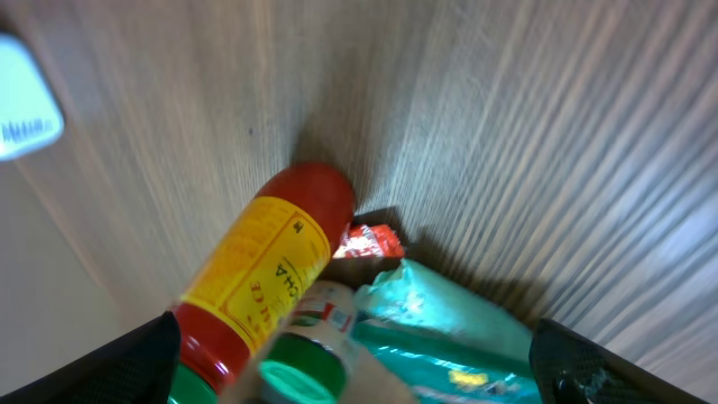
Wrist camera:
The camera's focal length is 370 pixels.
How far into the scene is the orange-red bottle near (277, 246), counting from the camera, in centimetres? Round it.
19 centimetres

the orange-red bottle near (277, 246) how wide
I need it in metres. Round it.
0.05 metres

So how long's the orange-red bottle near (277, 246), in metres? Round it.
0.13 metres

